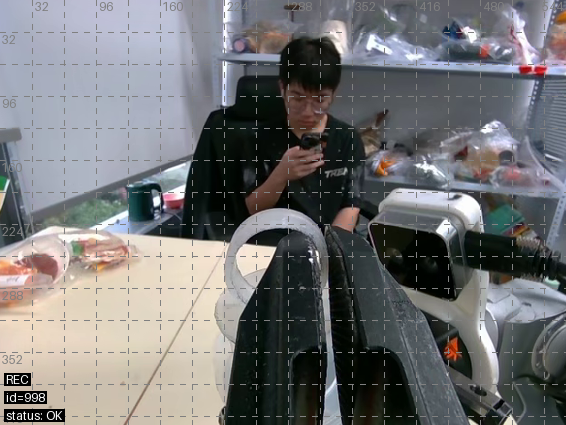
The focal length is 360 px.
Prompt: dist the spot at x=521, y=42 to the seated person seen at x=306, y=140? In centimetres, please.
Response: 98.9

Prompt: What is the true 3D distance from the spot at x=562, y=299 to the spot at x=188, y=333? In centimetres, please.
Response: 38.5

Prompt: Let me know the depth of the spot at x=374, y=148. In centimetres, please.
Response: 158.6

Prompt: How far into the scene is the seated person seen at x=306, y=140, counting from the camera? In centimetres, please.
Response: 94.6

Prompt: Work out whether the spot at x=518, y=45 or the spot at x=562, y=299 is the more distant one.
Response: spot at x=518, y=45

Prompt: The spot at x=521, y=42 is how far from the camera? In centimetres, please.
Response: 129.3

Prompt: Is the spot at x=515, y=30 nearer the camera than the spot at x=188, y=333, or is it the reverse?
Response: spot at x=188, y=333

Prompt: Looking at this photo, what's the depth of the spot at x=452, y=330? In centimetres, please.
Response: 15.7

